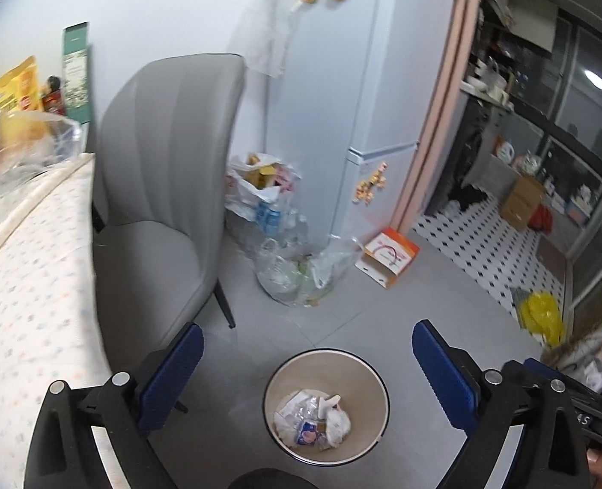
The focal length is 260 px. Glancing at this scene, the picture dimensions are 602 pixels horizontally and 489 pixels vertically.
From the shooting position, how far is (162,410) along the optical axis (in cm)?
6.7

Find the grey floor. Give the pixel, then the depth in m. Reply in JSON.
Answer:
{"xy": [392, 318], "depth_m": 1.051}

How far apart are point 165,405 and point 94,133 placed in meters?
0.967

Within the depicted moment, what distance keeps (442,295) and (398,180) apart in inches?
24.11

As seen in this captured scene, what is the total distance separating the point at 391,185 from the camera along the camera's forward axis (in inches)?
42.38

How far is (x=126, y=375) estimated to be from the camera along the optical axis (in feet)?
0.211

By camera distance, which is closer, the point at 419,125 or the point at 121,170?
the point at 121,170

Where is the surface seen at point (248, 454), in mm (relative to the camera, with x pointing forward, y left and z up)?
(624, 171, -665)

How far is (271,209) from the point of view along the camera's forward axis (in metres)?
0.958

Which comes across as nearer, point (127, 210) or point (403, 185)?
point (127, 210)

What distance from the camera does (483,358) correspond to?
0.915 m

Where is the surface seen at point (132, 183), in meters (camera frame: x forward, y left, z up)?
(0.622, 0.478, 0.175)

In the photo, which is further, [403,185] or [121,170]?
[403,185]

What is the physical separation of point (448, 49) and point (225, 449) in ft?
5.436

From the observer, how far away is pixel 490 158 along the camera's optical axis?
201.0 centimetres

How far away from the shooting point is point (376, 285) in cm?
117.7

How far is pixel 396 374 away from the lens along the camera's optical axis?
34.33 inches

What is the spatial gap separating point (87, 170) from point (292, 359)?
529 millimetres
